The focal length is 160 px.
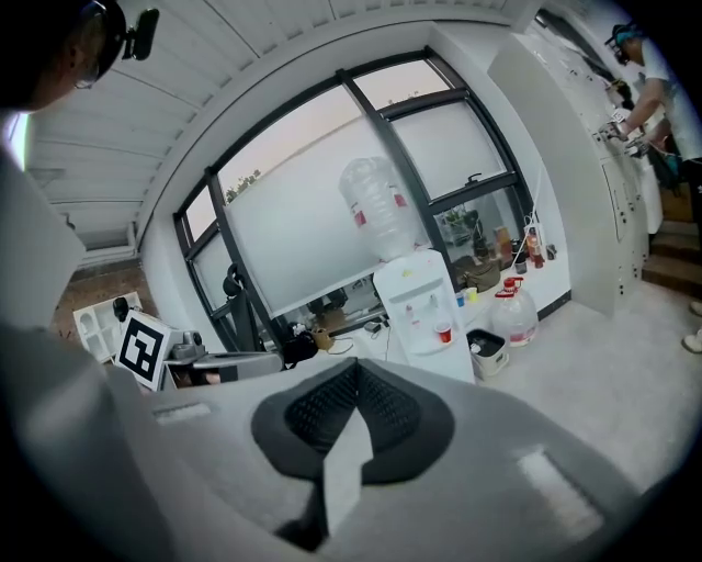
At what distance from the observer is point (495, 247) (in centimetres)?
119.0

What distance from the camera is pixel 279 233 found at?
4.586ft

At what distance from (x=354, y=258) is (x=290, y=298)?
0.736 meters

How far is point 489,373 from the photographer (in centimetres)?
68.8

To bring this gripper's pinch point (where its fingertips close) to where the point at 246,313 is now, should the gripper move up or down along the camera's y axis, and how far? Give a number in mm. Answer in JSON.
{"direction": "down", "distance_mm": 136}

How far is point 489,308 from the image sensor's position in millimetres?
878

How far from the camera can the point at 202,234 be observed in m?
1.535

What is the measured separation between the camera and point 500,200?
1082 mm

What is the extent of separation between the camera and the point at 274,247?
1.437 m

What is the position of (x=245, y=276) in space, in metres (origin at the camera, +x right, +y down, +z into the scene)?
(-1.084, -0.017, 1.493)

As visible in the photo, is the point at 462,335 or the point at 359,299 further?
the point at 359,299

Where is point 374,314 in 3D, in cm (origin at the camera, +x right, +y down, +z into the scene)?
(17.9, 31.1, 138.1)

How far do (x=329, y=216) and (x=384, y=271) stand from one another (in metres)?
0.811

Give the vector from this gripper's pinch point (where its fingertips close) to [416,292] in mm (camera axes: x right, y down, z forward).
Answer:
(281, 11, 590)

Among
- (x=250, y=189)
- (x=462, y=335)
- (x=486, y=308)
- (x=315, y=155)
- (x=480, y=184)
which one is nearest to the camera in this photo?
(x=462, y=335)

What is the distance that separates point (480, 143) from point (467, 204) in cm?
56.5

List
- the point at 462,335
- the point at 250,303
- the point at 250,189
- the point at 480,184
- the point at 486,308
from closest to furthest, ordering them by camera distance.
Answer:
1. the point at 462,335
2. the point at 250,303
3. the point at 486,308
4. the point at 480,184
5. the point at 250,189

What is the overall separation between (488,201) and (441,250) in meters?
0.670

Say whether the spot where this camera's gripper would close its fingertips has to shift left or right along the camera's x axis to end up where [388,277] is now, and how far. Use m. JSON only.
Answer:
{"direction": "right", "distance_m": 0.152}

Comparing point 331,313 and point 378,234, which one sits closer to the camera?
point 378,234

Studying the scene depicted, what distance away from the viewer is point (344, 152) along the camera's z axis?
3.804ft

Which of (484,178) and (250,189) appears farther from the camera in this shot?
(250,189)

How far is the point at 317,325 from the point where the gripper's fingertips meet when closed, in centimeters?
162.2

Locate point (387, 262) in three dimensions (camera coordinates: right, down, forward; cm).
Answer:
(16.3, -7.1, 77.7)

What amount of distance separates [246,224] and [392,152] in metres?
1.479

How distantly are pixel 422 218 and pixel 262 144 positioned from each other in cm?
168.7

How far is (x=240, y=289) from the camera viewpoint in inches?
33.91
